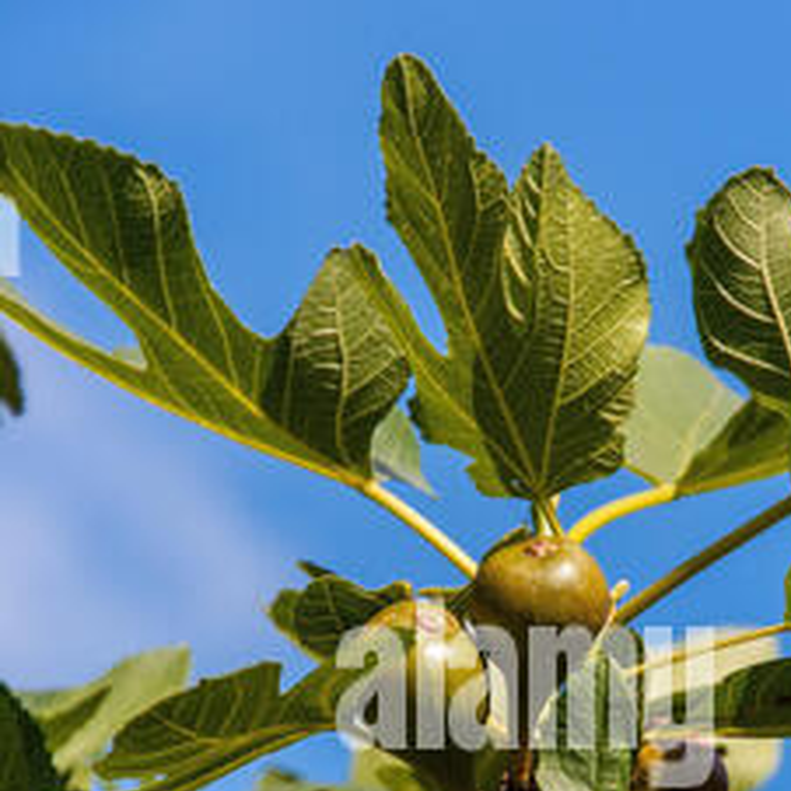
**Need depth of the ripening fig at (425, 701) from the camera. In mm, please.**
733

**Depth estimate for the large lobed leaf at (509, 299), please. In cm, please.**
76.3

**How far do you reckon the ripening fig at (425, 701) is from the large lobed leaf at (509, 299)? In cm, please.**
11.4

